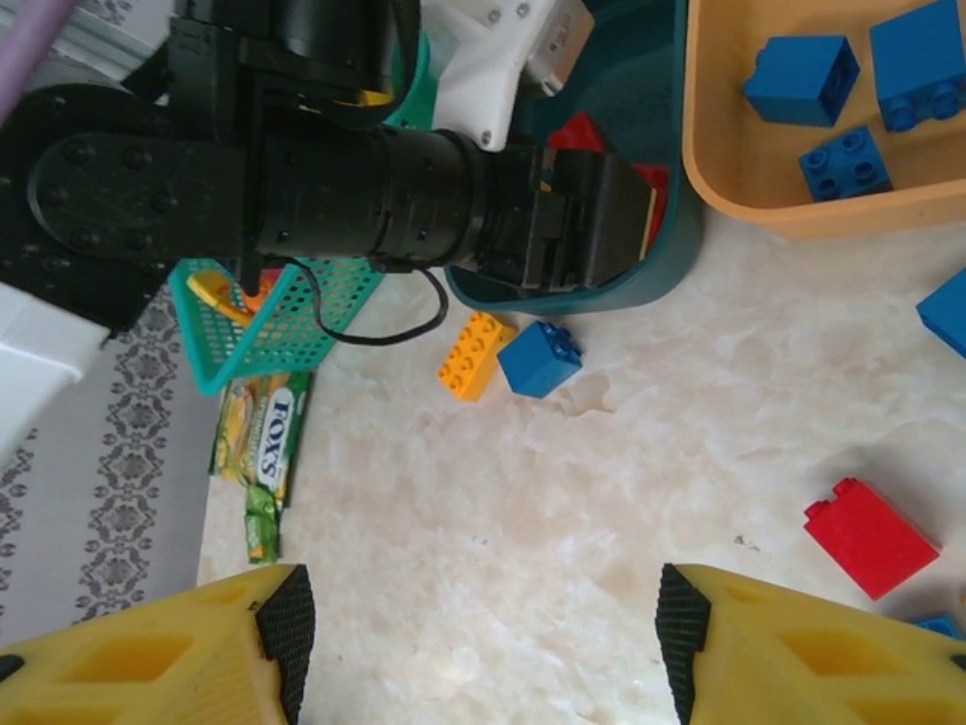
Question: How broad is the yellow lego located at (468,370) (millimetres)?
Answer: 34 mm

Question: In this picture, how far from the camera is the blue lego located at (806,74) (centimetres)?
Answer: 29.2 cm

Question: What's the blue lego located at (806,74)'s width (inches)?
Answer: 2.1 in

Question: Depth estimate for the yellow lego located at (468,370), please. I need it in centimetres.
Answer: 42.8 cm

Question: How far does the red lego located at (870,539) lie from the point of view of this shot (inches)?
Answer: 9.7 in

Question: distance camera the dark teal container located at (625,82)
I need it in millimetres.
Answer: 402 mm

